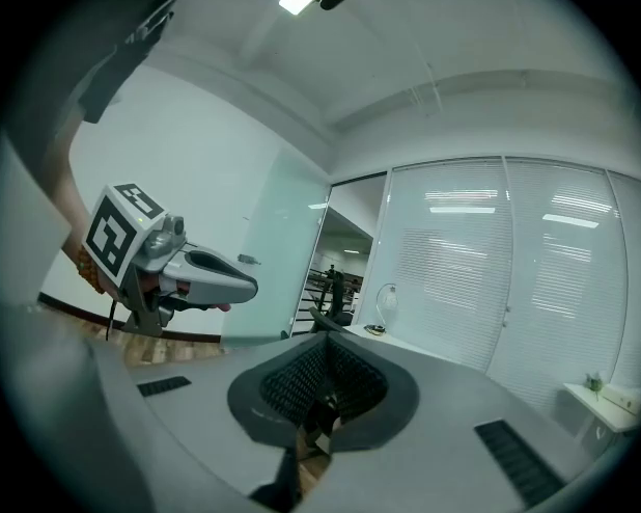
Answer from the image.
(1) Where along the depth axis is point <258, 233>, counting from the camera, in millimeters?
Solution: 1654mm
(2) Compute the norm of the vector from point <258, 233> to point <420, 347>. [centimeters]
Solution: 181.0cm
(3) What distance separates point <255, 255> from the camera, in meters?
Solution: 1.668m
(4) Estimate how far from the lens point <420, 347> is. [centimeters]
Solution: 90.2cm
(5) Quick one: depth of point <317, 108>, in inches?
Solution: 73.5in
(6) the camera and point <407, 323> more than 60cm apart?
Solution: yes
